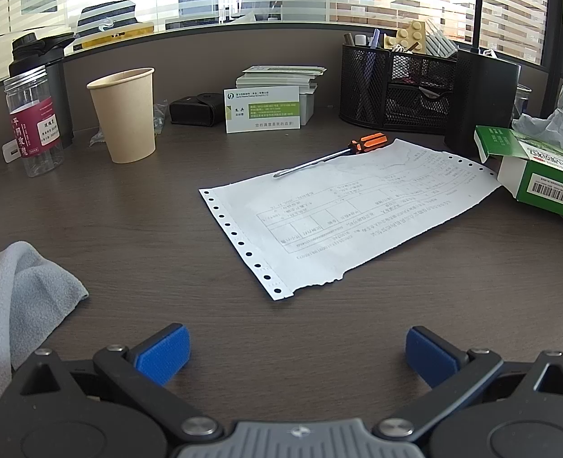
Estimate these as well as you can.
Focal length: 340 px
Query: For this photo, is the point at <21, 144> or the point at <483, 378> closer to the camera? Reply in plain English.
Result: The point at <483, 378>.
Query: what depth is the point at <499, 392> at
Reply in plain English.
Result: 7.1 cm.
Query: I need to know: is the point at <373, 86> over 30 cm from the camera?
Result: yes
Query: what depth is the point at <248, 97> at
Reply in plain English.
Result: Close to 37.7 cm.
Query: Is the point at <214, 92> more than 69 cm from where the picture was taken?
Result: no
Query: distance from camera to the point at <401, 134>? Reply in plain English.
Result: 39.3 cm or so.
Query: Judging from the image, how far is the point at <248, 97> from the point at <214, 92>? Reply in plain English.
Result: Around 10.4 cm.
